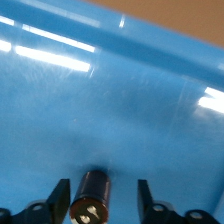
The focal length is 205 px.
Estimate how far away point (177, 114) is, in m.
0.18
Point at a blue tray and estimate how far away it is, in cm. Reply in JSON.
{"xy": [129, 96], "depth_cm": 18.0}
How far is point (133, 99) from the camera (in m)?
0.18
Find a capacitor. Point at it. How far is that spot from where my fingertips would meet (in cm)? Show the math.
Where the fingertips would meet: at (103, 197), depth: about 16.4 cm
Capacitor: at (91, 199), depth: about 15.0 cm
Ahead = object depth - fingertip depth = 15.0 - 16.4 = -1.4 cm
Right of the fingertips: about -0.7 cm
Down from the fingertips: about -0.3 cm
Straight-line distance = sqrt(ahead^2 + right^2 + down^2) = sqrt((-1.4)^2 + (-0.7)^2 + (-0.3)^2) = 1.6 cm
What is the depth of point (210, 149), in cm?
18.9
